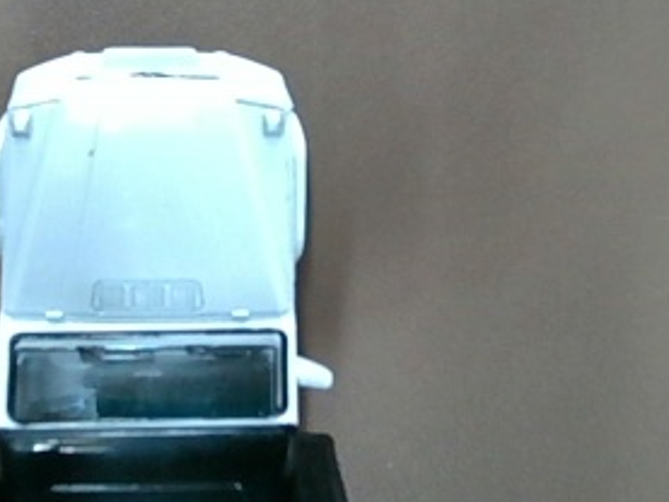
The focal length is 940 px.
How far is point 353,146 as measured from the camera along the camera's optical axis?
6.82 inches

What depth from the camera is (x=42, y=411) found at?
0.14m

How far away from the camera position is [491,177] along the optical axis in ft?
0.59

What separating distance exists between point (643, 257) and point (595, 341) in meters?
0.02

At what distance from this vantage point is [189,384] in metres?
0.14

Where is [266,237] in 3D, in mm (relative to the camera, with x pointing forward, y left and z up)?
(151, 11, 2)

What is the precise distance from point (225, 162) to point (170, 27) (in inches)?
1.21

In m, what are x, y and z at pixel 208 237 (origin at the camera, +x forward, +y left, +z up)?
(0.149, 0.020, 0.002)

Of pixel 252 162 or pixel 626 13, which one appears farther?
pixel 626 13

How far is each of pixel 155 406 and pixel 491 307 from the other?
73 millimetres

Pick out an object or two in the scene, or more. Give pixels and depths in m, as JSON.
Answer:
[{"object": "white jeep toy", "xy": [146, 228], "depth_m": 0.146}]

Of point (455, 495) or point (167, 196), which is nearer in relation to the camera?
point (167, 196)

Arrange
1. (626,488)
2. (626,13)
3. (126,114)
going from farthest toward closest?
(626,488), (626,13), (126,114)

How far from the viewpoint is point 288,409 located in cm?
14.7

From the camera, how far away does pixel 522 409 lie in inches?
7.60

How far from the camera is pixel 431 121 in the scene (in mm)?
175

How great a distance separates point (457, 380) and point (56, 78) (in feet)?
0.32

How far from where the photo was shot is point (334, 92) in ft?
0.56
